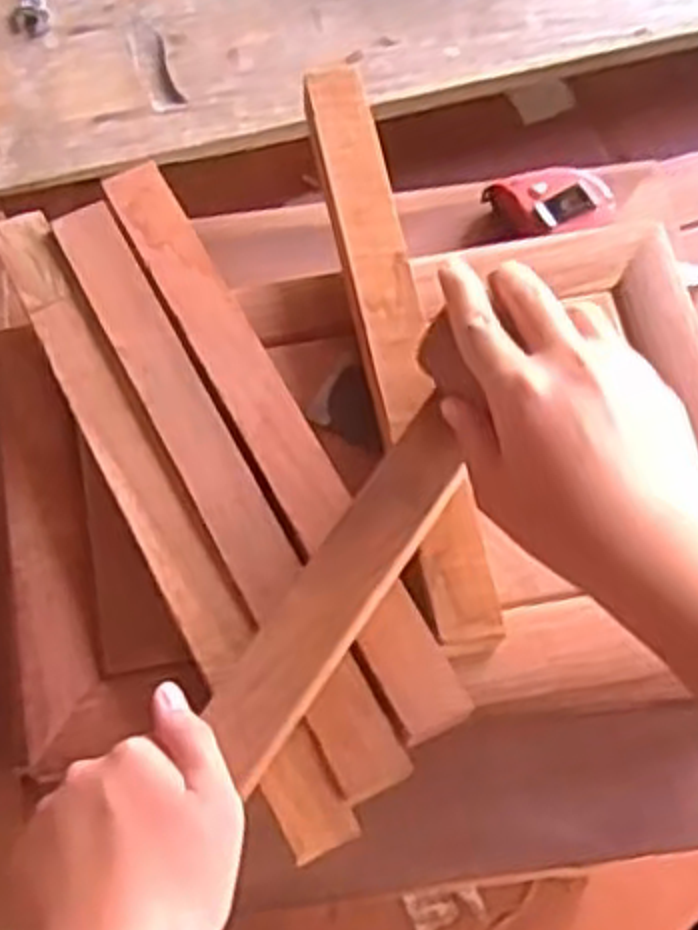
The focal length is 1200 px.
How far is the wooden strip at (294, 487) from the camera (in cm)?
58.2
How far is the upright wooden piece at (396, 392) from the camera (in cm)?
60.5
